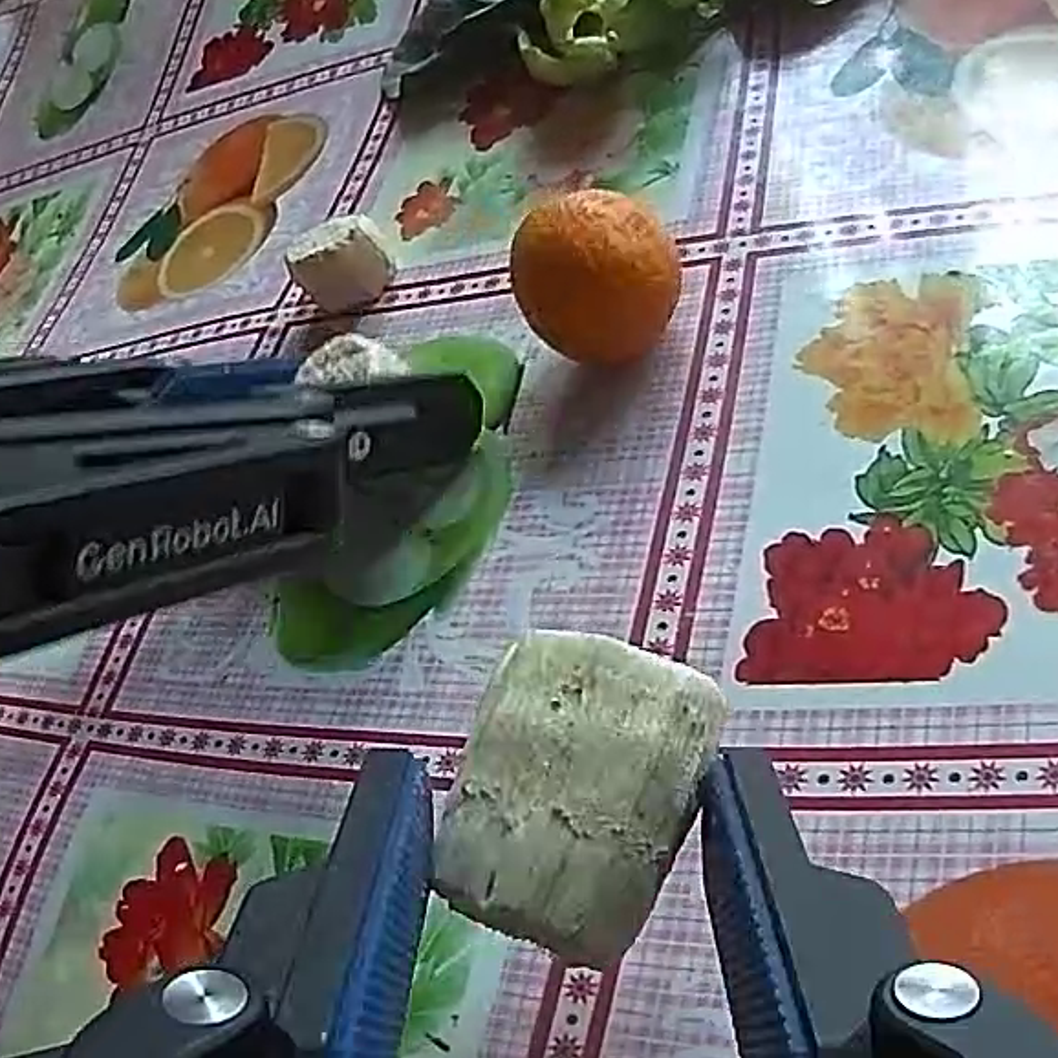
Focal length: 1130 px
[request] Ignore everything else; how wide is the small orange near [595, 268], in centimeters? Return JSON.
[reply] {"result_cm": 3.3}
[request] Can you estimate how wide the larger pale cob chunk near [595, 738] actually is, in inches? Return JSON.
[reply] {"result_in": 1.0}
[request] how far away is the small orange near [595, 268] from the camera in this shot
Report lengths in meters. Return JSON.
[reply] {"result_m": 0.211}
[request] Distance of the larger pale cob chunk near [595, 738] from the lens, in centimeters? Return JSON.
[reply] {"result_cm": 11.7}
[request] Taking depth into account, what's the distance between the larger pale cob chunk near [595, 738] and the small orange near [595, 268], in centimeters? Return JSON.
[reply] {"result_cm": 11.6}
